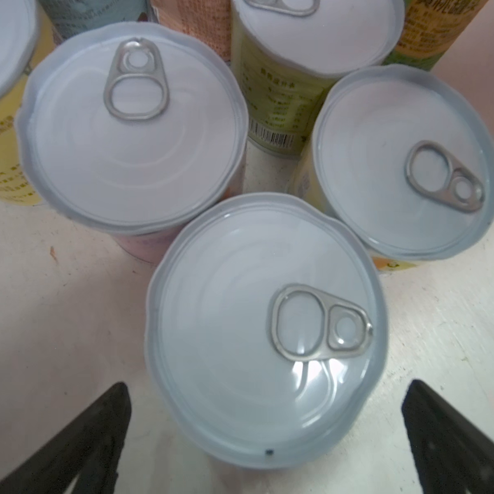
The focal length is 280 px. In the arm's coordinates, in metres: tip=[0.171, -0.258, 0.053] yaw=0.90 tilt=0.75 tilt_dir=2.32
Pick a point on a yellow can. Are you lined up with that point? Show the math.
Yellow can: pixel (436, 19)
Where the gripper would land, going straight down: (262, 402)
Offset right in the image ≈ 0.092 m
Offset up in the image ≈ 0.167 m
Image right, in the arm's axes = (cos(yaw), sin(yaw)) = (cos(0.90), sin(0.90)) = (0.622, 0.783)
Image up, in the arm's axes = (-sin(yaw), cos(yaw)) = (-0.783, 0.622)
Move = offset right × image right + offset up × image up = 0.092 × (0.622, 0.783) + 0.167 × (-0.783, 0.622) = (-0.074, 0.176) m
Target = tip + move = (0.171, -0.258) + (-0.074, 0.176) = (0.097, -0.082) m
Distance to move = √((-0.074)² + 0.176²) = 0.191 m
Lined up (within 0.02 m)? 0.191 ≥ 0.02, so no
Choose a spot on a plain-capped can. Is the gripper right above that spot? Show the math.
Plain-capped can: pixel (134, 112)
Where the gripper would land, going straight down: (262, 402)
Offset right in the image ≈ -0.046 m
Offset up in the image ≈ 0.091 m
Image right, in the arm's axes = (cos(yaw), sin(yaw)) = (cos(0.90), sin(0.90)) = (0.622, 0.783)
Image up, in the arm's axes = (-sin(yaw), cos(yaw)) = (-0.783, 0.622)
Move = offset right × image right + offset up × image up = -0.046 × (0.622, 0.783) + 0.091 × (-0.783, 0.622) = (-0.100, 0.021) m
Target = tip + move = (0.171, -0.258) + (-0.100, 0.021) = (0.071, -0.237) m
Distance to move = √((-0.100)² + 0.021²) = 0.102 m
Lined up (within 0.02 m)? 0.102 ≥ 0.02, so no
